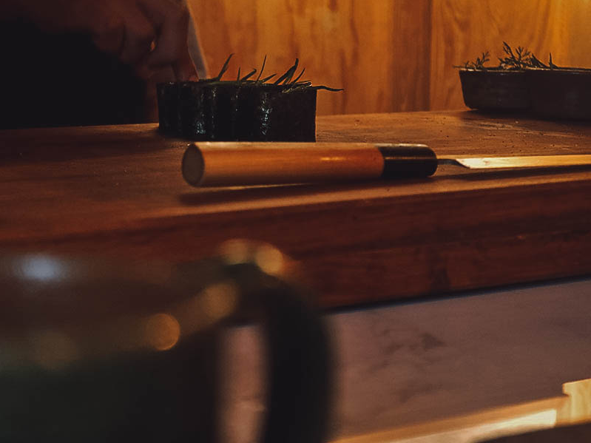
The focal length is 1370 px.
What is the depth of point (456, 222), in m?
0.71
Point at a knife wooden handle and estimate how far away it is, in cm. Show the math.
Pixel: (302, 162)
Edge pixels: (181, 163), (435, 160)
Size in pixels = sqrt((435 - 181)^2 + (163 - 160)^2) = 254 px
True size ≈ 13.3 cm
Distance from the camera = focal length * true size / size in pixels = 1370 * 13.3 / 254 = 71.7 cm
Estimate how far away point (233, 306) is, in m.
0.48
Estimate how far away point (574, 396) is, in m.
0.63
